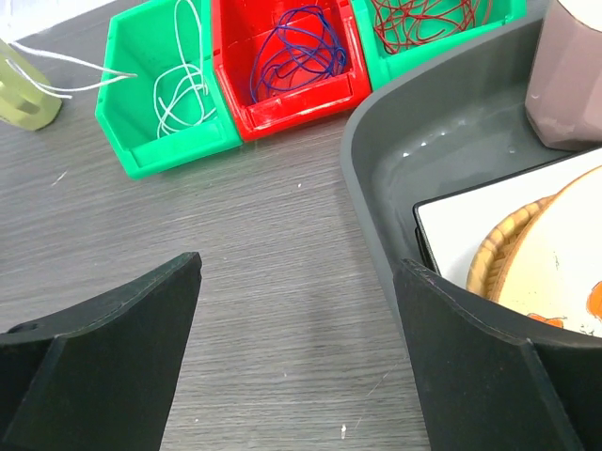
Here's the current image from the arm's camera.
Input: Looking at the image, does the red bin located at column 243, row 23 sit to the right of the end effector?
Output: Nope.
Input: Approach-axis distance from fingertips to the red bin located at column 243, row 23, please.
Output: ~0.345 m.
